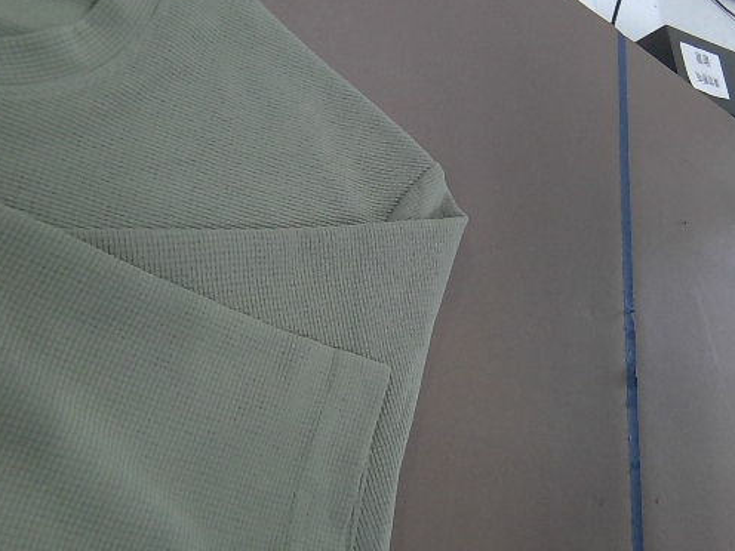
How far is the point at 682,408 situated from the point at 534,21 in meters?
0.279

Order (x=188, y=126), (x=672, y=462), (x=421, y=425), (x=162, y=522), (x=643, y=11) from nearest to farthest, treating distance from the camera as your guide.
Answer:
(x=162, y=522), (x=188, y=126), (x=421, y=425), (x=672, y=462), (x=643, y=11)

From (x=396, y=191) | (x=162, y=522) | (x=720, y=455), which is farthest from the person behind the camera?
(x=720, y=455)

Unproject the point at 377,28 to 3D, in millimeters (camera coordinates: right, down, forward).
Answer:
(5, -131, 371)

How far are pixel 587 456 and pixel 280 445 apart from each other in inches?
7.81

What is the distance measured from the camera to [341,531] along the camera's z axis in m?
0.276

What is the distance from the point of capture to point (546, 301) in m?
0.398

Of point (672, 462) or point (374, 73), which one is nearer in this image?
point (374, 73)

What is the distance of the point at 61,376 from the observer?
0.775ft

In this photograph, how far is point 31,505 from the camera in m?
0.222

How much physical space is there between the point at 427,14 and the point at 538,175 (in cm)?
11.6

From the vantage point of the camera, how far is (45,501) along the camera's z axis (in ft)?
0.734

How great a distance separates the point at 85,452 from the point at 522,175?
0.286m

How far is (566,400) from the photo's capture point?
387mm

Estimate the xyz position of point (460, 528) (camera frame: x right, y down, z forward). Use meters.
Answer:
(0.044, 0.120, 0.321)

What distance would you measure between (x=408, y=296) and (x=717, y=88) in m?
0.548

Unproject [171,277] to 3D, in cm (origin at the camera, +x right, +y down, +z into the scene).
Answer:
(-7.5, 0.1, 26.8)

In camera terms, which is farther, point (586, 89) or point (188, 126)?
point (586, 89)

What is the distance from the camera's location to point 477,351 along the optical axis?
1.167ft

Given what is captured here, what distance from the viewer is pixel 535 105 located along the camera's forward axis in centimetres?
43.7

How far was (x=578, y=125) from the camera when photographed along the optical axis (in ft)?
1.515

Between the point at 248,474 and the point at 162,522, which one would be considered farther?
the point at 248,474

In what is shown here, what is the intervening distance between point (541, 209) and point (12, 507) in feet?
1.029
